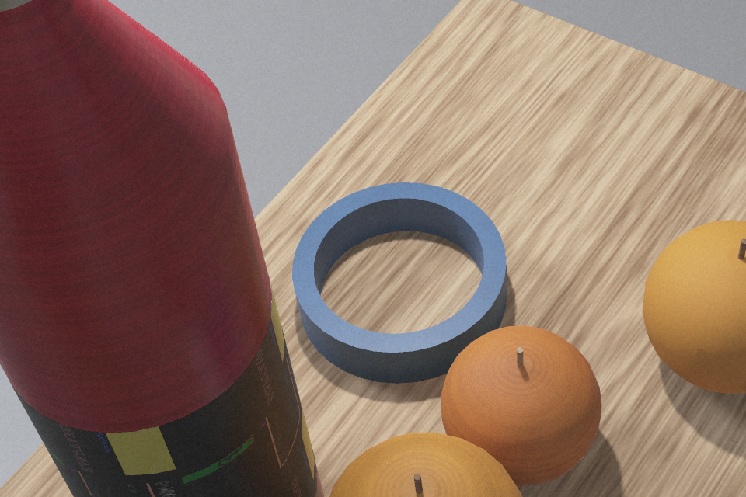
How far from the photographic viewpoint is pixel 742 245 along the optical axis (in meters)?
0.526

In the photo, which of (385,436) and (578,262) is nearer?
(385,436)

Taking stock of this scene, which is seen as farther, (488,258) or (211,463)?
(488,258)

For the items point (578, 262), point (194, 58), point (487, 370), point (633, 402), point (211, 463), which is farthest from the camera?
point (194, 58)

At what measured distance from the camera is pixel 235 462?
0.438m

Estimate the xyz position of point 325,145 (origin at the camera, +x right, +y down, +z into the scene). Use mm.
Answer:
(-24, -52, 683)

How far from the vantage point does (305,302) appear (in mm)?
592

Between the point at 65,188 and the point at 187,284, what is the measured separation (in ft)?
0.158

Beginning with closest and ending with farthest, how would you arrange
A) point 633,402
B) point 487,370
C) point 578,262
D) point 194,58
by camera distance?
point 487,370
point 633,402
point 578,262
point 194,58

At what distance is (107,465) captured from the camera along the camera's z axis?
42.1cm

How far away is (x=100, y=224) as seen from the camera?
340 mm

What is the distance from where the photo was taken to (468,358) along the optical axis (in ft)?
1.745

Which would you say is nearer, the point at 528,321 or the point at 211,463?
the point at 211,463

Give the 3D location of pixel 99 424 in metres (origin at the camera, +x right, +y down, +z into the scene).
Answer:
(-0.081, 0.052, 0.401)

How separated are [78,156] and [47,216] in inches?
0.69

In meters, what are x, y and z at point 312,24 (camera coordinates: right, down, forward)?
(-0.083, -0.309, 1.867)

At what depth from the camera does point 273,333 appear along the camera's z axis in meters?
0.431

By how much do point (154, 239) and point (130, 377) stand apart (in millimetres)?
54

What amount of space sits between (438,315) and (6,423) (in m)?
1.009

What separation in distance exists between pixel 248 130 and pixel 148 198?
1.419m

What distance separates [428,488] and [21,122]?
21.6cm

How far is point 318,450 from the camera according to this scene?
0.573 m

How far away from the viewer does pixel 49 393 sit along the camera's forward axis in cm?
39.3
